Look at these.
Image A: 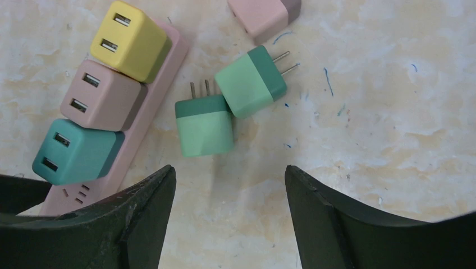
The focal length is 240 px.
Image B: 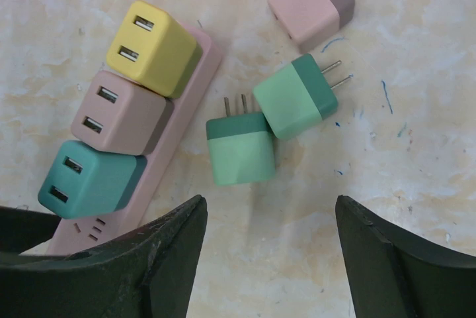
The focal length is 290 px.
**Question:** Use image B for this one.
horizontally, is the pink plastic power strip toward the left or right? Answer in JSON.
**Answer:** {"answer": "left"}

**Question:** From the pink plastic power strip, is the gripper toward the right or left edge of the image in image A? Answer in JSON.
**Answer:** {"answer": "right"}

